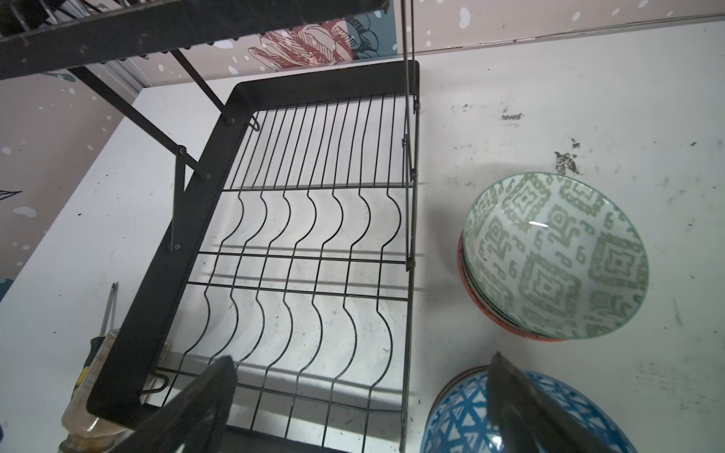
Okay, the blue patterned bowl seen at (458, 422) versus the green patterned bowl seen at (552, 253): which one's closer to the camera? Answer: The nearer one is the blue patterned bowl.
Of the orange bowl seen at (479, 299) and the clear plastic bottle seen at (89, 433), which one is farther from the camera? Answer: My answer is the clear plastic bottle.
